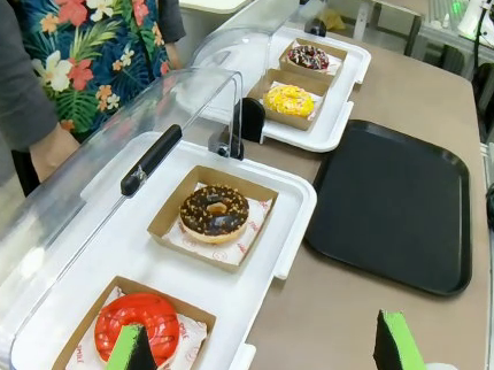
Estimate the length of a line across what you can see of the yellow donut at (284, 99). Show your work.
Real size ≈ 8.7 cm
Edges: (266, 95), (312, 103)
Apparent size = √((312 - 266)² + (103 - 95)²) = 47 px
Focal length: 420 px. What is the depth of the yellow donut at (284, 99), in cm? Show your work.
Depth = focal length · real size / apparent size = 420 · 8.7 / 47 = 77.7 cm
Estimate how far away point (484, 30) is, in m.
1.26
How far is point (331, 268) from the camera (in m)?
0.54
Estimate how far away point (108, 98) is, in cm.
68.0
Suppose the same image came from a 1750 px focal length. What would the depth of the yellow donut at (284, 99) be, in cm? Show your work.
Depth = focal length · real size / apparent size = 1750 · 8.7 / 47 = 323.9 cm
